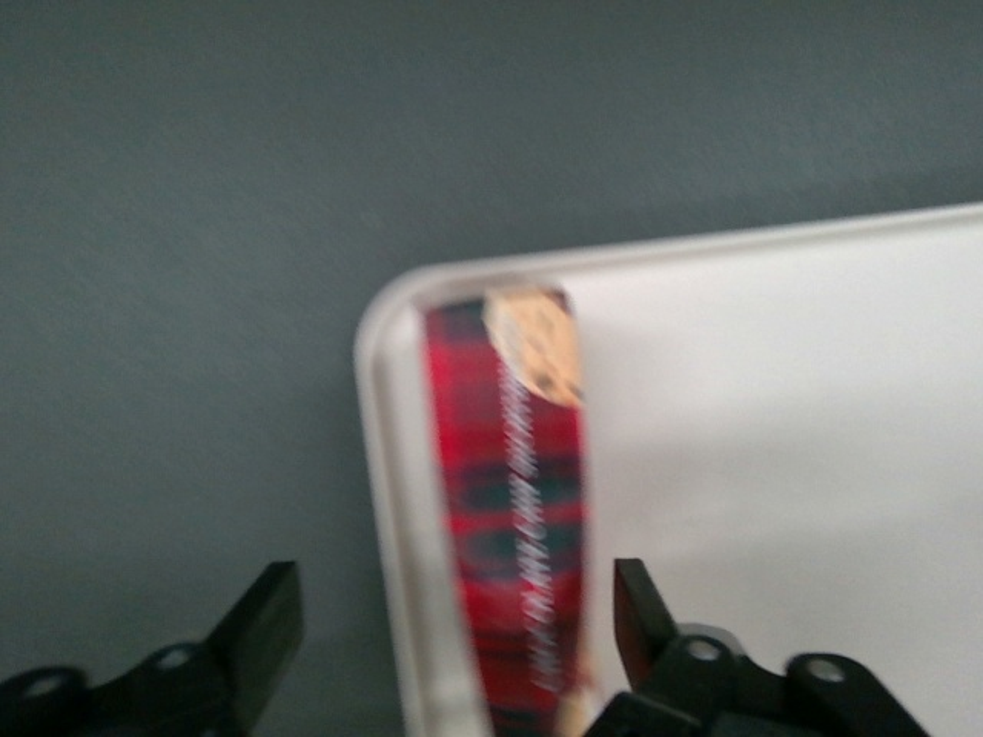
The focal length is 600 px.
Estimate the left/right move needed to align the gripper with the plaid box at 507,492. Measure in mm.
15 mm right.
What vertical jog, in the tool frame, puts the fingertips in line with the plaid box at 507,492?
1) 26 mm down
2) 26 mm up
2
